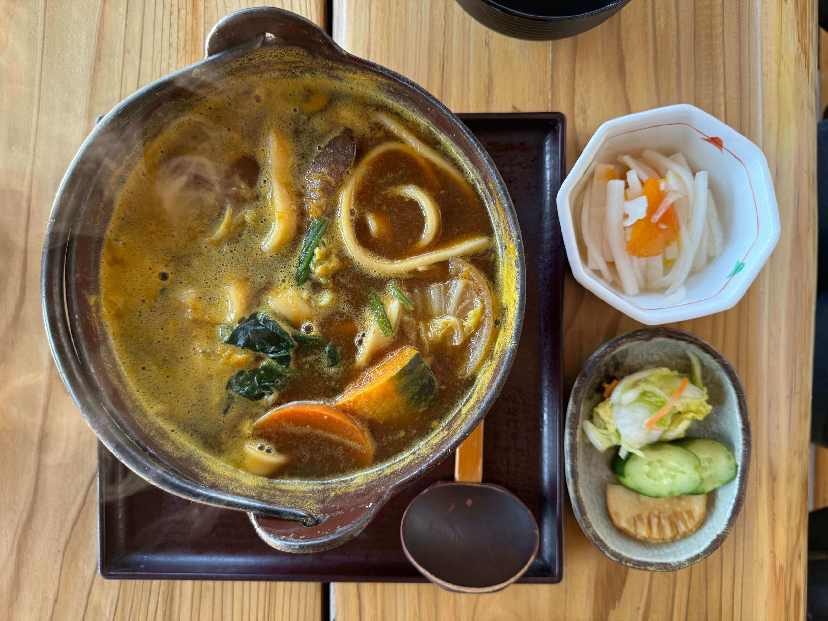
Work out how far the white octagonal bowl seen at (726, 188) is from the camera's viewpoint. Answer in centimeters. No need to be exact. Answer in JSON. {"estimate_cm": 31}
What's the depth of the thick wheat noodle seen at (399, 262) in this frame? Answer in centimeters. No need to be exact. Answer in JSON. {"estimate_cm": 29}
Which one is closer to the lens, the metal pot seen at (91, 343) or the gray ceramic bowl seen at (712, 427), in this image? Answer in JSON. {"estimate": "metal pot"}
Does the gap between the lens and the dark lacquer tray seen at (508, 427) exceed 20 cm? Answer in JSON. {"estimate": true}
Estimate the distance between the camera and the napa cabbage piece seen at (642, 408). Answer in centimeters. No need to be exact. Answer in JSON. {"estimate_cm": 31}
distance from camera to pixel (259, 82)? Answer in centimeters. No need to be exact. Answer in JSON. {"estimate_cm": 28}
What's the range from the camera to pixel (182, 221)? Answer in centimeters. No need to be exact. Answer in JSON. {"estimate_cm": 29}
